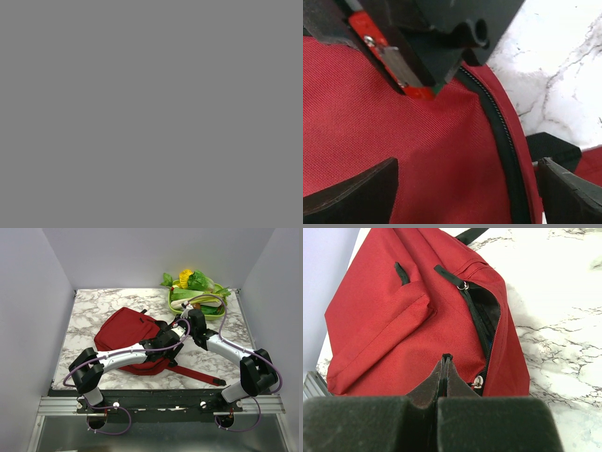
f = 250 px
What's the distance from my viewpoint to the black zip @ (506, 160)?
A) 0.16 m
B) 0.38 m
C) 0.25 m
-> A
is the gripper right of the black zip @ (506, 160)
A) No
B) Yes
-> A
